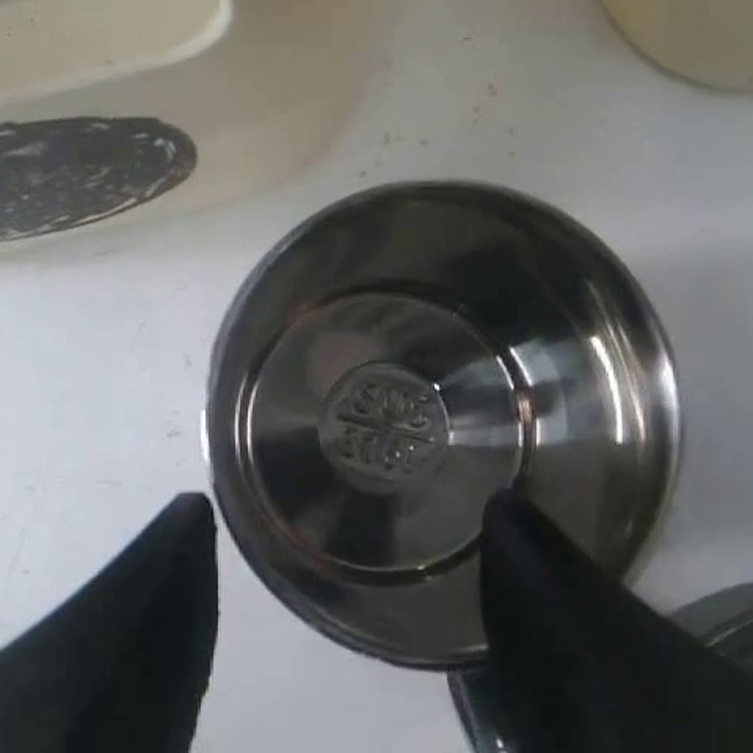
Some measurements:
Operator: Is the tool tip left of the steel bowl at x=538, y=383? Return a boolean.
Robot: true
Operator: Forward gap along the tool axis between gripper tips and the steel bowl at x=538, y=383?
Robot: 5.5 centimetres
